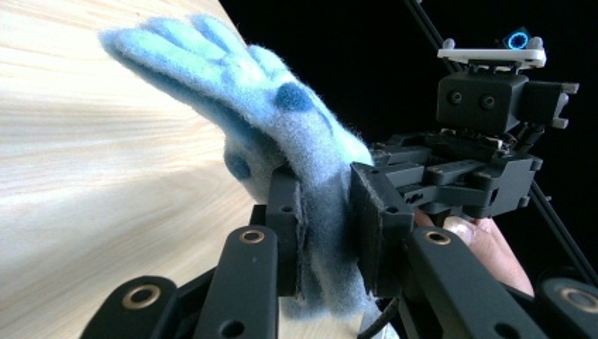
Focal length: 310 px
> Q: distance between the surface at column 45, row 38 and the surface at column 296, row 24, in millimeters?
About 976 mm.
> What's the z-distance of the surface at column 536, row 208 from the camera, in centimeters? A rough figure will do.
About 103 cm.
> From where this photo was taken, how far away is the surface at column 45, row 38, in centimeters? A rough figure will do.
About 23 cm.
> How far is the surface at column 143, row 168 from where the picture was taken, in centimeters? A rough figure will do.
About 24 cm.
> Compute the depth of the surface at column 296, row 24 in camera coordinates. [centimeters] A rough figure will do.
About 109 cm.
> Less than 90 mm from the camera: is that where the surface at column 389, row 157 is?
No.
